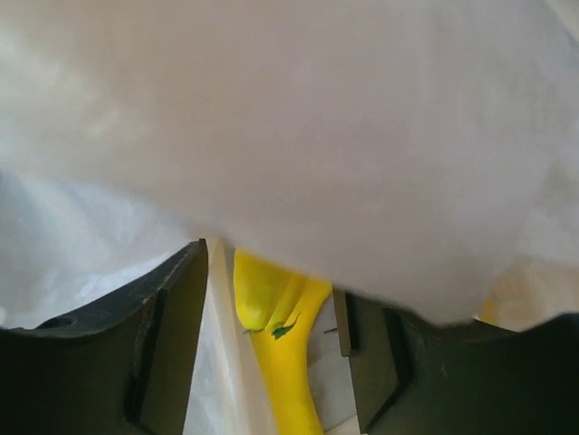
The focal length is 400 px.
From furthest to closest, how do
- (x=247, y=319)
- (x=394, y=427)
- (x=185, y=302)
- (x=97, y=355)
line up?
(x=247, y=319) → (x=185, y=302) → (x=394, y=427) → (x=97, y=355)

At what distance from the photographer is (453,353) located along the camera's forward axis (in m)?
0.05

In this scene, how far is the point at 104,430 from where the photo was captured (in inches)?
2.74

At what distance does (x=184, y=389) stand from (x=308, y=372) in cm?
15.9

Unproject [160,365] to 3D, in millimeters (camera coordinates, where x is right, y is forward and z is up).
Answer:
(-30, 92, -34)

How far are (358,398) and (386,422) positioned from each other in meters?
0.03

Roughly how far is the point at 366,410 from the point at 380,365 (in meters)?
0.02

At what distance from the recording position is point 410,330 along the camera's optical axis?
73 mm

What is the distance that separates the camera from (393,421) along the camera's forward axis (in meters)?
0.08

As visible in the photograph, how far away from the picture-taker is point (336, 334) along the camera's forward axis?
0.25 meters

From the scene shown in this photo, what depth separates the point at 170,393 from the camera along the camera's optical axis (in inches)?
3.98

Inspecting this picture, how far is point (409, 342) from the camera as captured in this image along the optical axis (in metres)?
0.07

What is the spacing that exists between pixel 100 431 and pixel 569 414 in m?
0.07

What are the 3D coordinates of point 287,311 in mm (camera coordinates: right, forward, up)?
(-1, 193, -45)

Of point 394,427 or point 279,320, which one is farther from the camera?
point 279,320

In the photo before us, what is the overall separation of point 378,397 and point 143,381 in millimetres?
52

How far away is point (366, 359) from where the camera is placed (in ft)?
0.35

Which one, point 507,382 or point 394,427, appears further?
point 394,427

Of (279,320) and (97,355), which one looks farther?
(279,320)

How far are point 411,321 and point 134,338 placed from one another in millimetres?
53

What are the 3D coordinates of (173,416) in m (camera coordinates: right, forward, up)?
(-0.030, 0.105, -0.052)

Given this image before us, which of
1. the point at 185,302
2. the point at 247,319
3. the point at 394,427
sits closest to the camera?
the point at 394,427

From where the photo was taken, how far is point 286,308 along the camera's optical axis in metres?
0.19
